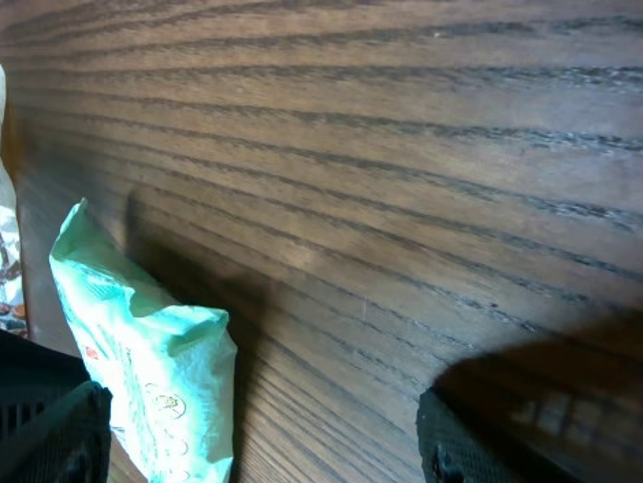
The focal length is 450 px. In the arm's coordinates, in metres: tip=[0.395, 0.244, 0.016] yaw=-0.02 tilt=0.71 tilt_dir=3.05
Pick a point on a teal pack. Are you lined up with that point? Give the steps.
Teal pack: at (156, 344)
Spot straight below the gripper: (336, 356)
Error right in the image ≈ -0.037 m
Error up in the image ≈ 0.001 m
Image right, in the arm's axes = (cos(yaw), sin(yaw)) = (cos(-0.02), sin(-0.02)) = (1.000, -0.020)
Image up, in the arm's axes = (-sin(yaw), cos(yaw)) = (0.020, 1.000)
Move = error right · image right + error up · image up = -0.037 · (1.000, -0.020) + 0.001 · (0.020, 1.000) = (-0.037, 0.002) m
New position = tip + move = (0.395, 0.244) + (-0.037, 0.002) = (0.358, 0.246) m
Distance to move = √((-0.037)² + 0.002²) = 0.037 m
Lined up (within 0.02 m)? 0.037 ≥ 0.02, so no
